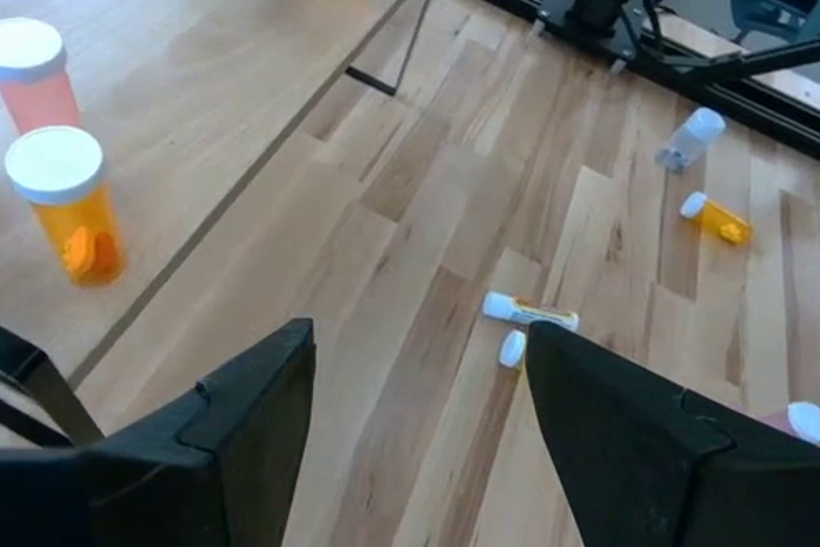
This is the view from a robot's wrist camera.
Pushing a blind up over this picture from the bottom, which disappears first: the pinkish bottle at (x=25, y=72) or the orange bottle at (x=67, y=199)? the orange bottle
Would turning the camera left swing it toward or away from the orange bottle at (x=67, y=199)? toward
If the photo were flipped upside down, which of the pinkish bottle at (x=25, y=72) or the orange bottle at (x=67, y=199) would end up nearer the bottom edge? the pinkish bottle
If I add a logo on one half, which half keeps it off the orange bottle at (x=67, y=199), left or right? right
